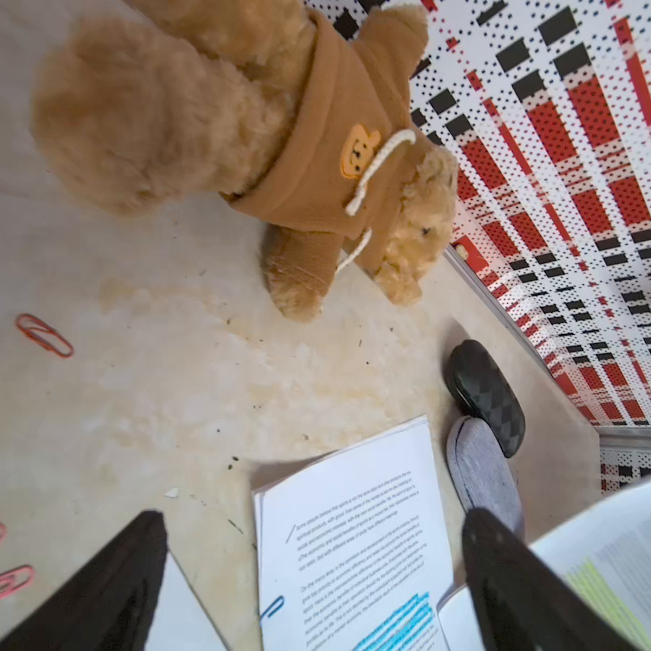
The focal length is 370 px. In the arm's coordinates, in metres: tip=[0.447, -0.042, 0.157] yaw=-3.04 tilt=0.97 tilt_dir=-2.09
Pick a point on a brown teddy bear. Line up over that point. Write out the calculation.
Brown teddy bear: pixel (236, 102)
Spot straight below the gripper: (142, 476)
Offset right in the image ≈ -0.007 m (measured parallel to the ground, though from here the point appears right of the landing spot)
Offset up in the image ≈ 0.159 m
Image right, in the arm's axes = (cos(yaw), sin(yaw)) = (cos(-3.04), sin(-3.04)) = (-0.995, -0.101)
Image up, in the arm's axes = (-sin(yaw), cos(yaw)) = (0.101, -0.995)
Move = offset right * image right + offset up * image up = -0.007 * (-0.995, -0.101) + 0.159 * (0.101, -0.995) = (0.023, -0.157) m
Goal = tip + move = (0.447, -0.042) + (0.023, -0.157) = (0.470, -0.199) m
Distance to move = sqrt(0.023^2 + (-0.157)^2) = 0.159 m
Lined up to begin with (within 0.02 m)? 0.159 >= 0.02, so no
